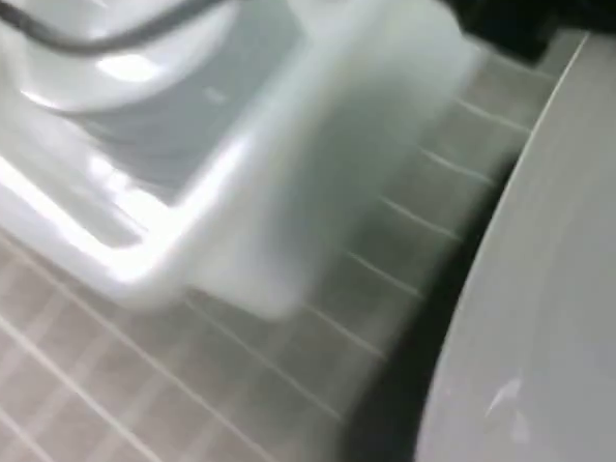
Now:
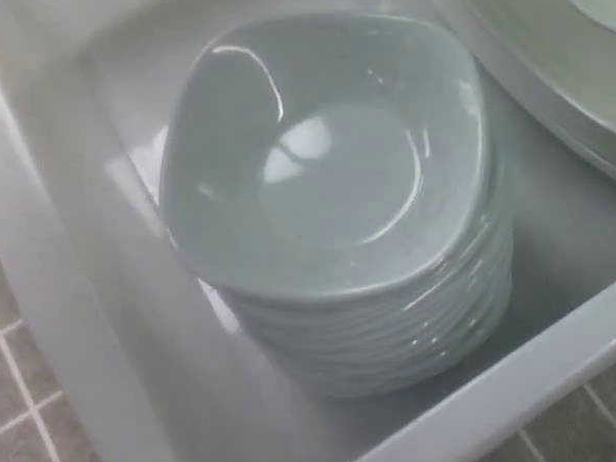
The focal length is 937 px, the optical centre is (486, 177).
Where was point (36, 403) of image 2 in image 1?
[12, 332]
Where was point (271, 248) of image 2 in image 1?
[112, 81]
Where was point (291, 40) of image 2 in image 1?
out of view
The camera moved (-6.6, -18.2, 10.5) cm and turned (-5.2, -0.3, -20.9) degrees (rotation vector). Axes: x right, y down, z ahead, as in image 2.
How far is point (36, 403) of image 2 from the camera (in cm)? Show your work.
Match in image 1: (12, 332)
Lens distortion: small
Without the rotation = (12, 332) rotated by (5.2, 0.3, 20.9) degrees = (11, 71)
Parallax in y = 71 - 403 = -332 px
Pixels from centre = 71 - 177 = -106 px
Depth = (focal length * move down - pixels from centre * move ahead) / parallax = (937 * (-18.2) - (-106) * 10.5) / (-332) = (-17053.4 - (-1113)) / (-332) = -15940.4 / (-332) = 48.0 cm
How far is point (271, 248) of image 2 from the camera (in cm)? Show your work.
Match in image 1: (112, 81)
Lens distortion: small
Without the rotation = (112, 81) rotated by (5.2, 0.3, 20.9) degrees = (186, -133)
Parallax in y = -133 - 248 = -381 px
Pixels from centre = -133 - 177 = -310 px
Depth = (focal length * move down - pixels from centre * move ahead) / parallax = (937 * (-18.2) - (-310) * 10.5) / (-381) = (-17053.4 - (-3255)) / (-381) = -13798.4 / (-381) = 36.2 cm
